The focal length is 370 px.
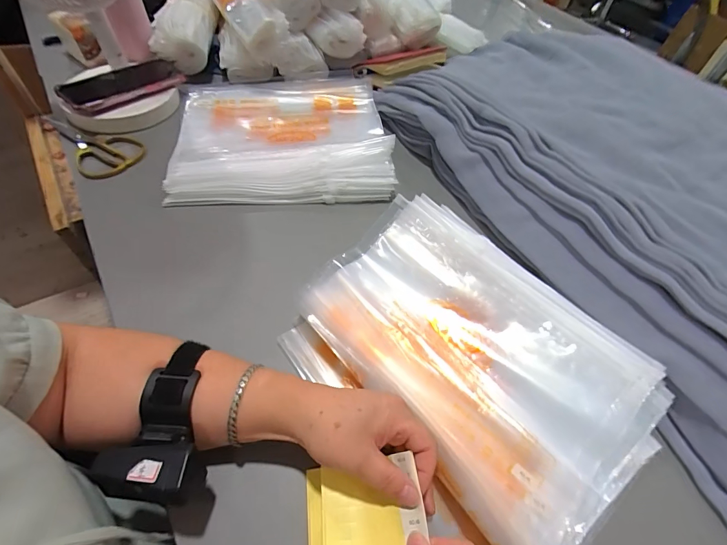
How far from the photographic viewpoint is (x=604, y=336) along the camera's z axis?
360mm

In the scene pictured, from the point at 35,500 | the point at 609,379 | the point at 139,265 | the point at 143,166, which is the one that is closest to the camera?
the point at 35,500

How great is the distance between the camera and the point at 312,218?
48.6 cm

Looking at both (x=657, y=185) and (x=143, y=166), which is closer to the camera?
(x=657, y=185)

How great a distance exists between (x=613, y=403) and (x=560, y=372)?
0.048 meters

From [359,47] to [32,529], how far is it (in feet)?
2.402

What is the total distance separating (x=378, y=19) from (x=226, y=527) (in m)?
0.781

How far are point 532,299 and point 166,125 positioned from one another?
0.573m

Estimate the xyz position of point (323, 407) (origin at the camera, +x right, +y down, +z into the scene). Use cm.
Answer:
(-3.0, 9.9, 27.4)

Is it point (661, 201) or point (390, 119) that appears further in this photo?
point (390, 119)

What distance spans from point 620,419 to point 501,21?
3.941 feet

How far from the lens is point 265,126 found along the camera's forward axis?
1.927 feet

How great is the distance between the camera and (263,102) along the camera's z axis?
614mm

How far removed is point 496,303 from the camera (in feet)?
1.272

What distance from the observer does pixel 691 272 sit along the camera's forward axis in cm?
37.2

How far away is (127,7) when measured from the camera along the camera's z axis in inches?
23.59

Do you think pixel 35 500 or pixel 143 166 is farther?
pixel 143 166

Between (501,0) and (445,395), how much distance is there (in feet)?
4.055

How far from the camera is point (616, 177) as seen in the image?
0.467 m

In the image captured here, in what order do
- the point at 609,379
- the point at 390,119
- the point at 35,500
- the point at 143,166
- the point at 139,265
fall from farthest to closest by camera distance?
the point at 390,119 → the point at 143,166 → the point at 139,265 → the point at 609,379 → the point at 35,500

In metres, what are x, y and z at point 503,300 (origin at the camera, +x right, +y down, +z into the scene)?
(0.145, 0.029, 0.387)

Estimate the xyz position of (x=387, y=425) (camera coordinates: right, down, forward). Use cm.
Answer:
(1.7, 11.2, 27.2)

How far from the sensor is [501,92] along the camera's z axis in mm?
568
